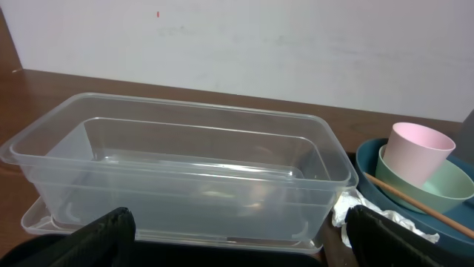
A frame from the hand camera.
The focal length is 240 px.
- Fingertip proximity: the cup at (418, 149) or the white tissue at (351, 199)?
= white tissue
